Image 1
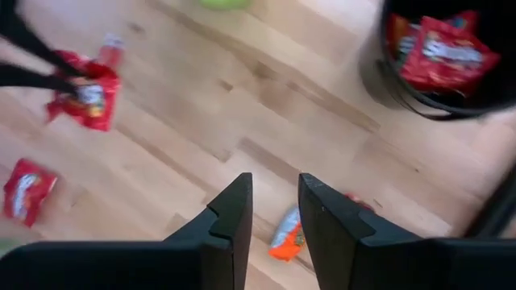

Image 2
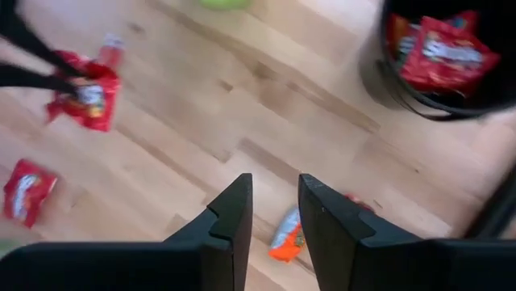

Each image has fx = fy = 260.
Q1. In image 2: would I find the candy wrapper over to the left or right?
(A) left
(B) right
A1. (B) right

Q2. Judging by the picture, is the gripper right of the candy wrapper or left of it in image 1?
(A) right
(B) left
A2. (B) left

